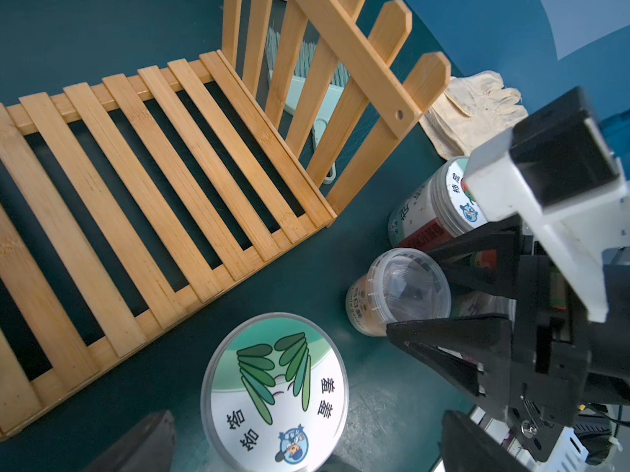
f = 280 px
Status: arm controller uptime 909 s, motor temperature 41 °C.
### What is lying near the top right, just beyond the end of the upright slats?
A pair of pale work gloves.

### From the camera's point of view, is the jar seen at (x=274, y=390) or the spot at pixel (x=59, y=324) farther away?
spot at pixel (x=59, y=324)

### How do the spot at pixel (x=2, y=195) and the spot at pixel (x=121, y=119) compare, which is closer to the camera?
spot at pixel (x=2, y=195)

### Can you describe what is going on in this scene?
A black and white robotic gripper reaches in from the right towards a small clear plastic container on a dark green surface. Round containers with printed labels stand nearby, and a slatted wooden rack fills the upper left. A pair of gloves and a brush with pale bristles are further back.

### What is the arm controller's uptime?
The arm controller's uptime is 909 s.

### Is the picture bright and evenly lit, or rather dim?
It is rather dim, with dark shadows around the edges and between the slats.

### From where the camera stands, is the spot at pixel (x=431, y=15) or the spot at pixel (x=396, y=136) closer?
spot at pixel (x=396, y=136)

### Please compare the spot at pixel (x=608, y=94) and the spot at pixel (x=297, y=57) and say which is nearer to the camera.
spot at pixel (x=297, y=57)

